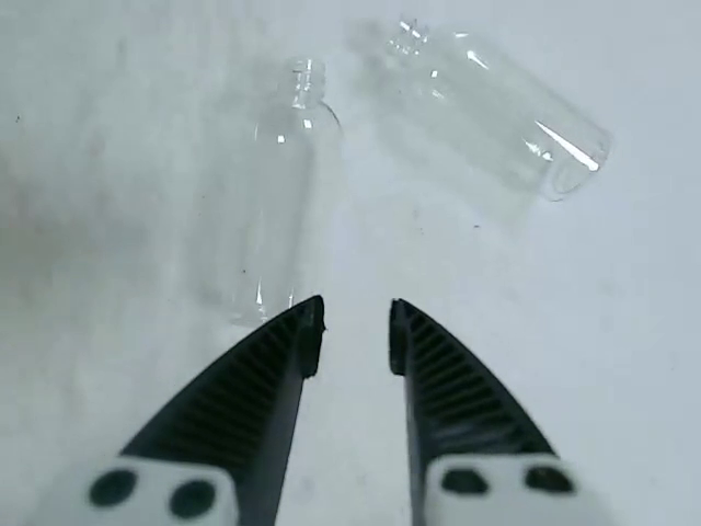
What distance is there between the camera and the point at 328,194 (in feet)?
0.787

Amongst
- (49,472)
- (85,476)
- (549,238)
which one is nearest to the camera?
(85,476)

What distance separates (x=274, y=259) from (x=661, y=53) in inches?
10.18

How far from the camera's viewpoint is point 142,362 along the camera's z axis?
0.714 ft

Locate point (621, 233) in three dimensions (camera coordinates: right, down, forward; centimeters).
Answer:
(14.7, -1.7, 28.1)

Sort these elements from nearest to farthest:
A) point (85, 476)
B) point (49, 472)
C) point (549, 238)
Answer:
1. point (85, 476)
2. point (49, 472)
3. point (549, 238)

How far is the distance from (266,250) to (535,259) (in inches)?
5.63

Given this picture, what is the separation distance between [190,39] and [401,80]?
102 millimetres

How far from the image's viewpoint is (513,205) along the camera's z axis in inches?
10.42

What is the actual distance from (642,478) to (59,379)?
1.001ft

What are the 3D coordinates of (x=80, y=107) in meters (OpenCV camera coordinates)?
(-0.121, -0.067, 0.214)

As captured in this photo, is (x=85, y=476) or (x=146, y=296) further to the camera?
(x=146, y=296)

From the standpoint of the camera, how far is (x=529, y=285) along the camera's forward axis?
0.874 ft

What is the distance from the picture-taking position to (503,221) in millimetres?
263

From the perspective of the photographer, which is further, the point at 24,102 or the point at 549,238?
the point at 549,238

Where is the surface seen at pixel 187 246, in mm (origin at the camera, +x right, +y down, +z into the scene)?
(-78, -8, 223)

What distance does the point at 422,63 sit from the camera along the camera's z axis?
255 millimetres

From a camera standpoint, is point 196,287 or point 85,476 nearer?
point 85,476

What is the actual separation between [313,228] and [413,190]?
0.181ft

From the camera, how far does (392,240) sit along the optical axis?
24.7cm

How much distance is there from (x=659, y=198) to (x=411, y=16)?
0.176 m

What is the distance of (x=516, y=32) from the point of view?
0.269 metres

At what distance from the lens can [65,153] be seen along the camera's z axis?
212mm
